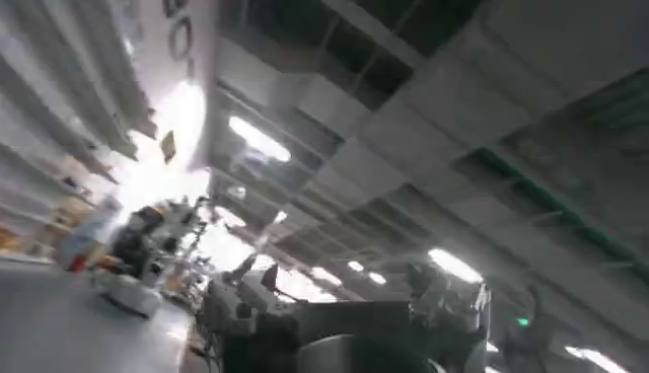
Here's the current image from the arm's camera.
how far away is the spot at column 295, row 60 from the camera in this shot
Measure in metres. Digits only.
4.28
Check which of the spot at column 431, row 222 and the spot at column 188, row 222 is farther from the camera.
spot at column 431, row 222
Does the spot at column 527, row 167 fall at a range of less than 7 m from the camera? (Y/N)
Y
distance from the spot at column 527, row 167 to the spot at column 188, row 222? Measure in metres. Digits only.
4.33
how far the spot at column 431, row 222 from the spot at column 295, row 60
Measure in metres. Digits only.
3.51
